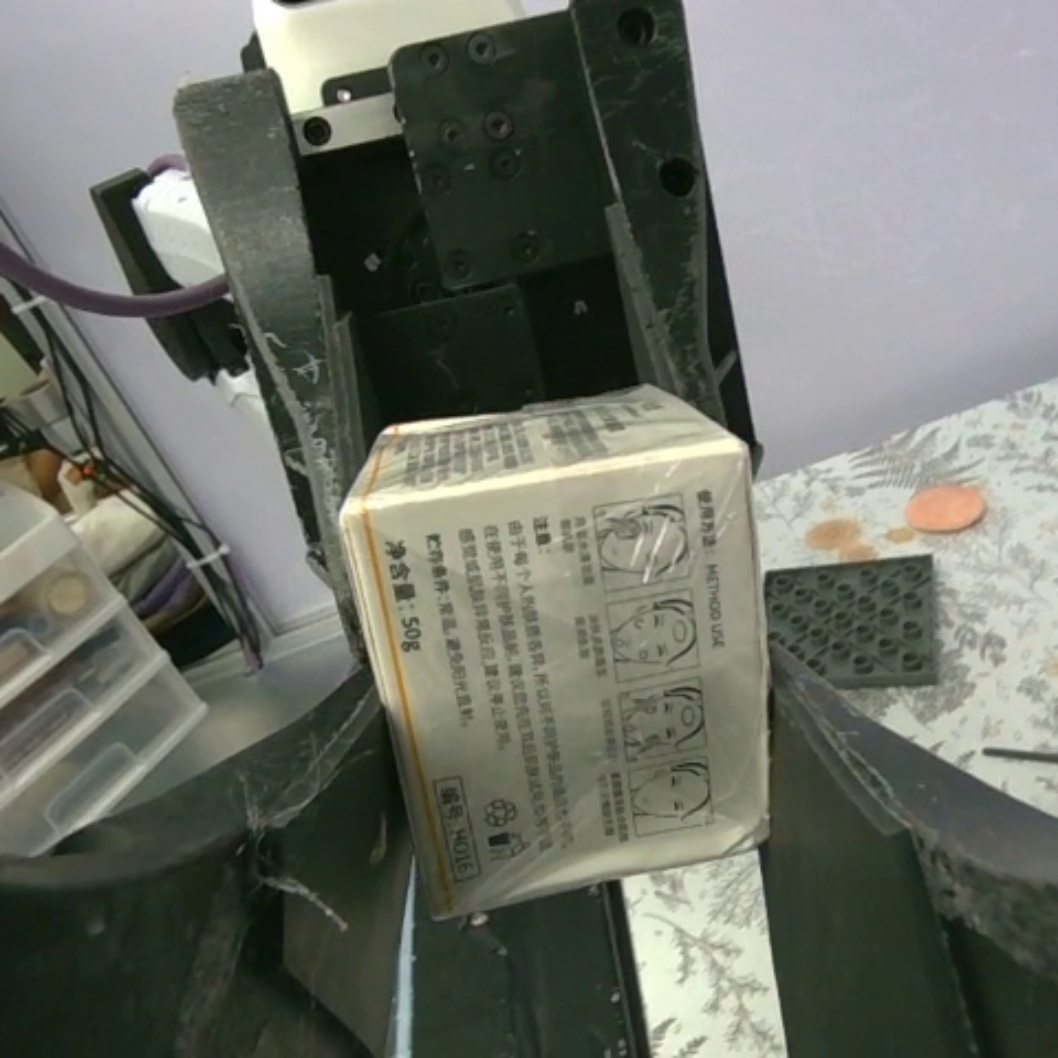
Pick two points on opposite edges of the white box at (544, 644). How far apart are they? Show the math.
Actual span ≈ 4.6 cm
Opposite edges: (378, 682), (761, 596)
Span in the image = √((761 − 378)² + (682 − 596)²) = 393 px
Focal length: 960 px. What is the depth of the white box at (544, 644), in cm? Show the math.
Distance from the camera = focal length × actual span ÷ span in the image = 960 × 4.6 ÷ 393 = 11.2 cm
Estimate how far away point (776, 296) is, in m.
0.86
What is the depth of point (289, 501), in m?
0.88
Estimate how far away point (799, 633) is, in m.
0.69
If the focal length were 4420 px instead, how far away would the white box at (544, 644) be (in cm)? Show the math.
Distance from the camera = focal length × actual span ÷ span in the image = 4420 × 4.6 ÷ 393 = 51.7 cm
